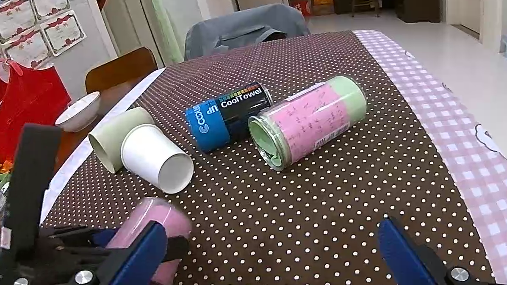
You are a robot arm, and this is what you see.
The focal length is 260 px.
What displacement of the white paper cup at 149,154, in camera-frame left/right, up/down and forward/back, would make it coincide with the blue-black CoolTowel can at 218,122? 0.076 m right, then 0.040 m up, then 0.038 m forward.
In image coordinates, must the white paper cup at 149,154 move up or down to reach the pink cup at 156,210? Down.
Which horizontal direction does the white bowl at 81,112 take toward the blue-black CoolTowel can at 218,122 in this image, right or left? Right.
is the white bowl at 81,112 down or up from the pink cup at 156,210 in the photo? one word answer Up.
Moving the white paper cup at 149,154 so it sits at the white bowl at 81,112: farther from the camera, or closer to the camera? Farther.
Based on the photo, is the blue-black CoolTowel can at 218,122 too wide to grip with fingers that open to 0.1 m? No.
